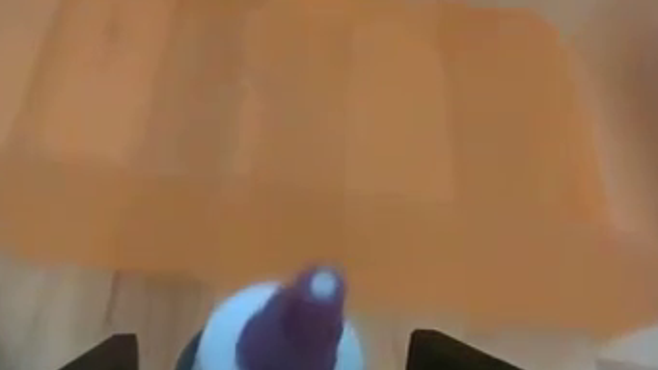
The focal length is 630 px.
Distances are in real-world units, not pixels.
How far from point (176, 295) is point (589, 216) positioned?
0.166 metres

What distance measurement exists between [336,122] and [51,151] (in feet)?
0.374

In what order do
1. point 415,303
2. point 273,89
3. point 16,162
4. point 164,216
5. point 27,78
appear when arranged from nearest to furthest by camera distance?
point 16,162, point 164,216, point 415,303, point 27,78, point 273,89

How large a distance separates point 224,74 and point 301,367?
7.69 inches

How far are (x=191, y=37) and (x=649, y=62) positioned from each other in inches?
7.31

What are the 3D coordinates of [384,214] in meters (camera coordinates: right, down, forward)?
(0.014, 0.008, 0.167)

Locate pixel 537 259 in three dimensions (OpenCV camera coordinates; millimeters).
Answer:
(56, 21, 181)

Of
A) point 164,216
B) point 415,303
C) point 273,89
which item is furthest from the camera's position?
point 273,89

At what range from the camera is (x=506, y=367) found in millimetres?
92

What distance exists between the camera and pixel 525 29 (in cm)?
32.5

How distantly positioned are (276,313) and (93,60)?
0.202 meters

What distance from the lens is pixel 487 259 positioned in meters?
0.184

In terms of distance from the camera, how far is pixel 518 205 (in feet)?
0.852

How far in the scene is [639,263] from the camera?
0.179 meters

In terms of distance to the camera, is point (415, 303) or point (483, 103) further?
point (483, 103)

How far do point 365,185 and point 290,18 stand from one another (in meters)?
0.095

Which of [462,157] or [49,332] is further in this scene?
[462,157]

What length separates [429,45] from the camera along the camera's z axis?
0.305m

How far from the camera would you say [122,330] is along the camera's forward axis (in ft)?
0.622

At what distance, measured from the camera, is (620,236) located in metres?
0.171

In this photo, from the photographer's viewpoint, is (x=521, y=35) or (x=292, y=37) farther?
(x=521, y=35)

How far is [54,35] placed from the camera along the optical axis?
10.06 inches

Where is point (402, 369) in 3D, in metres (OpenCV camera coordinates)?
(0.024, 0.061, 0.207)
